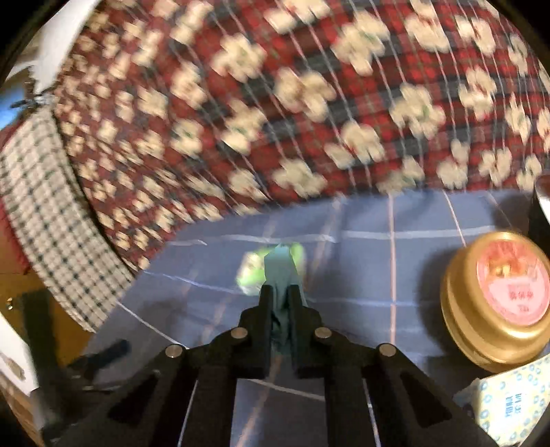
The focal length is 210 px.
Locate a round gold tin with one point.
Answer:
(498, 303)

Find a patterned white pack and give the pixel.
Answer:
(516, 402)

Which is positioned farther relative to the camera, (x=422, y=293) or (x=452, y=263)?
(x=422, y=293)

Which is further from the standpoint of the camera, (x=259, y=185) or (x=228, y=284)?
(x=259, y=185)

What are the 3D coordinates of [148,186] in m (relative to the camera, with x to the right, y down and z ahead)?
(-0.349, -0.137, 0.483)

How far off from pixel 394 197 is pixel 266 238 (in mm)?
202

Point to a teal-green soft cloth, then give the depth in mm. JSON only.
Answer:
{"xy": [280, 266], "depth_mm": 121}

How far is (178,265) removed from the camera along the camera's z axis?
348 mm

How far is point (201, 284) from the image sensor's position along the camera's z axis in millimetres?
281

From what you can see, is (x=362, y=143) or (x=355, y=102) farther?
(x=362, y=143)

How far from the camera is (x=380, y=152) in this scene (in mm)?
246

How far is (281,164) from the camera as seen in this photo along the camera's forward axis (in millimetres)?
305

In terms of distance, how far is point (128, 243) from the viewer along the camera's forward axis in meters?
0.659

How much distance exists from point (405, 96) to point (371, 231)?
0.181 m

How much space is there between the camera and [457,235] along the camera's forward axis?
0.178 metres

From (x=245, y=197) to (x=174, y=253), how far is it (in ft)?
0.617

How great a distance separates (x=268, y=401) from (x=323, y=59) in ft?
1.135

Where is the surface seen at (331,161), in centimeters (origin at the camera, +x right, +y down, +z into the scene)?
(7.7, -10.7, 27.9)

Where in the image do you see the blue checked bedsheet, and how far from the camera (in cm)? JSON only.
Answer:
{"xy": [361, 268], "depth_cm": 20.4}

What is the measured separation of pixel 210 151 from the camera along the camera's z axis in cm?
32.0

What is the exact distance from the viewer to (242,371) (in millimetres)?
61

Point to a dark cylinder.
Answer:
[540, 213]
